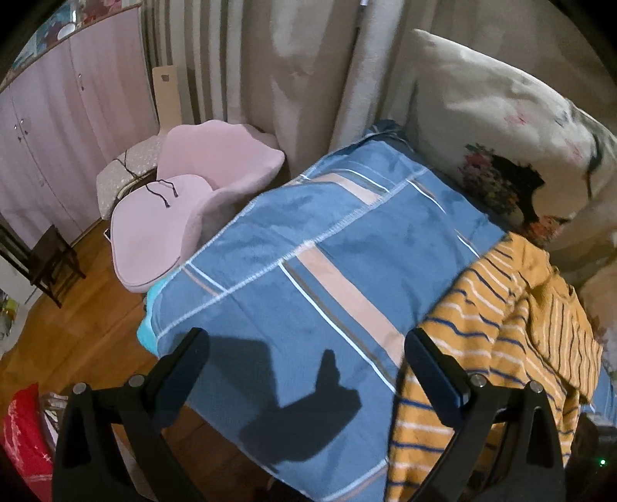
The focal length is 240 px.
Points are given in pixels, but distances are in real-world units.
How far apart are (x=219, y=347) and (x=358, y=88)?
419mm

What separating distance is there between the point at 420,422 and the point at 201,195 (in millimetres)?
781

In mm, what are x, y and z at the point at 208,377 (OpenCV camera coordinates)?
(-86, 102, 175)

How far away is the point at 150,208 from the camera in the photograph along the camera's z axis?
65.4cm

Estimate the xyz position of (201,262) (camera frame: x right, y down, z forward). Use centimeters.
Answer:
(-11.4, 0.2, 23.7)

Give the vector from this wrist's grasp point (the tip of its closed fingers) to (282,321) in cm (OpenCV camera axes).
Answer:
(-2.2, 2.2, 8.0)

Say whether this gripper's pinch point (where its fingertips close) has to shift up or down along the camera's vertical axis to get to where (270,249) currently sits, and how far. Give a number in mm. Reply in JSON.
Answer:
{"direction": "up", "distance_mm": 46}

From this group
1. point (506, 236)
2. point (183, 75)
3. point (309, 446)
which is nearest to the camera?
point (309, 446)

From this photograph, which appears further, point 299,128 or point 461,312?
point 299,128

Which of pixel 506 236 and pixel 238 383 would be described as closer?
pixel 238 383

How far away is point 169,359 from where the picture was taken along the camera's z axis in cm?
7.6

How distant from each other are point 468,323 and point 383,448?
154mm

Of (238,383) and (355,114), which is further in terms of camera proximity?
(355,114)

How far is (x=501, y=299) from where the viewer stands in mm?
223

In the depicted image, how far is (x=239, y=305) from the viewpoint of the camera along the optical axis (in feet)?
0.701

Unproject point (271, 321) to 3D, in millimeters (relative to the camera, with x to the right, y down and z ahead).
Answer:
(-33, 56, 209)

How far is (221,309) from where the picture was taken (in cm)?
20.9

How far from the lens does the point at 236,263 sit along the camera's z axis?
0.780 feet

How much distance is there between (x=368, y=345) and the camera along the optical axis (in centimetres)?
20.6

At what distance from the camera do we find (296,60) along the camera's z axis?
0.387 meters

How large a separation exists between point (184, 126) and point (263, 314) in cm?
79.5

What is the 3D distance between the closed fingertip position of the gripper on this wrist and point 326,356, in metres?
0.085

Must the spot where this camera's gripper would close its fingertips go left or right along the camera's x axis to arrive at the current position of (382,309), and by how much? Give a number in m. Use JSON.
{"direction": "right", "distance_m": 0.075}

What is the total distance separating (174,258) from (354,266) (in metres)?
0.515

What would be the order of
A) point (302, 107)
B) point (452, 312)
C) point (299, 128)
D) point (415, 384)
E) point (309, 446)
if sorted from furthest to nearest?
point (299, 128) > point (302, 107) > point (452, 312) > point (415, 384) > point (309, 446)

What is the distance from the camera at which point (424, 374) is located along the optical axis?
83 mm

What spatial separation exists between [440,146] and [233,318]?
405 millimetres
